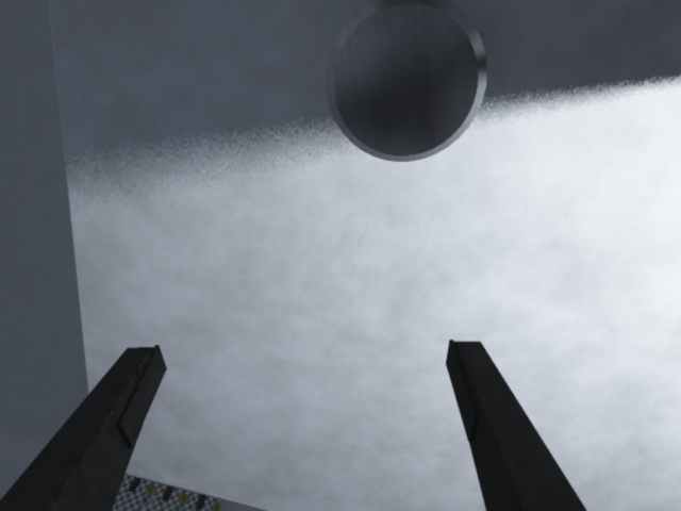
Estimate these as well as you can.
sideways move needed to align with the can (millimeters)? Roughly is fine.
right by 37
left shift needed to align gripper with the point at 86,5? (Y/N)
Y
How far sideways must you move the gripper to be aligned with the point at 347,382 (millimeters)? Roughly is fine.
right by 19
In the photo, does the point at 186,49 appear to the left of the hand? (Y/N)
Y
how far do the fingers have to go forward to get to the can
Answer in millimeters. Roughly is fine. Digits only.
100
